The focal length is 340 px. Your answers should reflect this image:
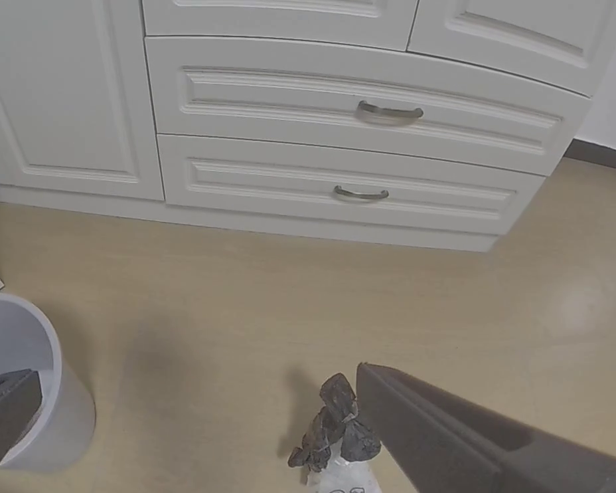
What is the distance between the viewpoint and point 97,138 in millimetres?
545

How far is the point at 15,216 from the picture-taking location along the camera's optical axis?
25.97 inches

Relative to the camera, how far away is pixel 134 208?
71.2 centimetres

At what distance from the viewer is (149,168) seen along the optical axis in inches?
24.24

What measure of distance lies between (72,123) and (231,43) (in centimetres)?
34.8

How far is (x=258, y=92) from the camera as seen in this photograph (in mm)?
508

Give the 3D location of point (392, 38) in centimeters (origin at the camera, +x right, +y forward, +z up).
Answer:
(14.1, 46.5, 29.4)

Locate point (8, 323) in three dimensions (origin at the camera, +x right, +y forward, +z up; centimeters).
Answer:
(-39.6, 34.8, -12.3)

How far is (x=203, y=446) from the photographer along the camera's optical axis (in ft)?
1.628

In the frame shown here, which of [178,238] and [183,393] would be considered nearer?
[183,393]

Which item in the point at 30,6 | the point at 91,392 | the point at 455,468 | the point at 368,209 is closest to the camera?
the point at 455,468

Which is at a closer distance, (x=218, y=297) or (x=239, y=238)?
(x=218, y=297)

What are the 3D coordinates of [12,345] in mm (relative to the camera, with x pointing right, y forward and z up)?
(-431, 387, -172)

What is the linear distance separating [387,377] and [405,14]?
0.512 m

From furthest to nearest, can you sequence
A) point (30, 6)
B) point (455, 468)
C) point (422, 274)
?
point (422, 274), point (30, 6), point (455, 468)

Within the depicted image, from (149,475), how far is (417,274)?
667 mm

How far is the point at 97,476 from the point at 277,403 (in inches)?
12.42

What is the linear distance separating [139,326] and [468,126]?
0.698 m

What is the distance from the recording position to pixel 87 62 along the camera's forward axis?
1.397 feet

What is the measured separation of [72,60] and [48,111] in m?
0.135

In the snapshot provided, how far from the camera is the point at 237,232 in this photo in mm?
785

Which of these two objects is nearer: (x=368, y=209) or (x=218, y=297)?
(x=218, y=297)

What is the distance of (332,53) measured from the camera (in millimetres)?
472
